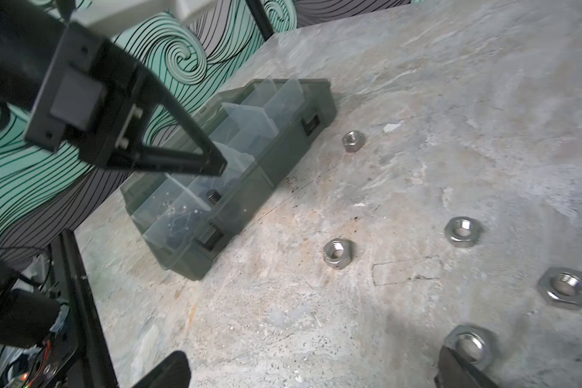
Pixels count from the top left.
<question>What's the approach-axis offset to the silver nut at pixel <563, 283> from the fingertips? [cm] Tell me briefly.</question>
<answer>5.9 cm or so.</answer>
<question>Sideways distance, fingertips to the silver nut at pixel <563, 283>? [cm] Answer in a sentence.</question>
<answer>It comes to 15.8 cm to the right.</answer>
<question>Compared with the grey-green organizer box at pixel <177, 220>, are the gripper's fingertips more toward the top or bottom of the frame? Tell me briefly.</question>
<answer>The gripper's fingertips are nearer the bottom of the frame than the grey-green organizer box at pixel <177, 220>.</answer>
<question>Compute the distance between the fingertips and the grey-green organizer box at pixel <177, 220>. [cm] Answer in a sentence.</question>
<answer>I estimate 28.5 cm.</answer>
